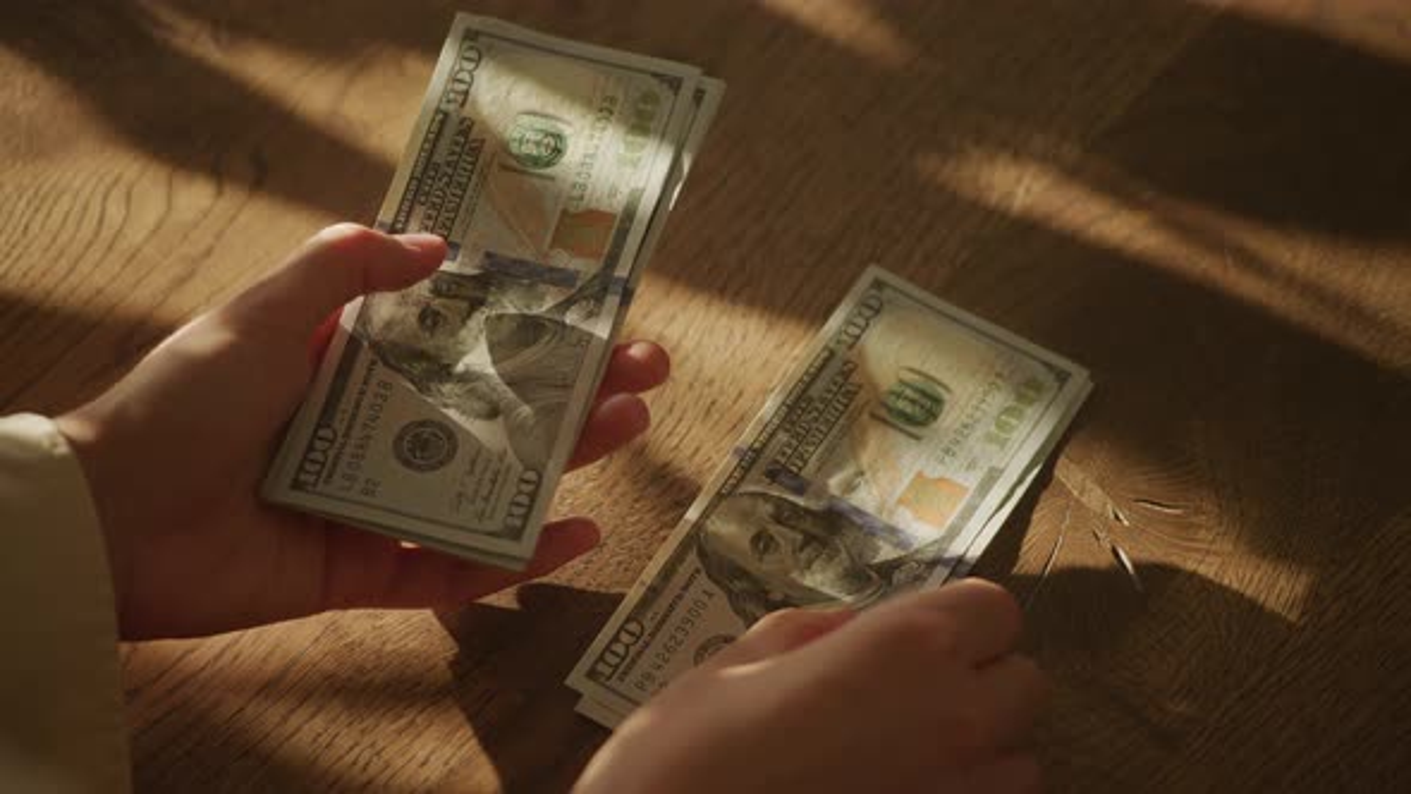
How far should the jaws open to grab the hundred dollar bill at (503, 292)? 0.073 m
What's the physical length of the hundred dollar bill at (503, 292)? 0.150 m
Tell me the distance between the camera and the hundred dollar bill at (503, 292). 0.654 m
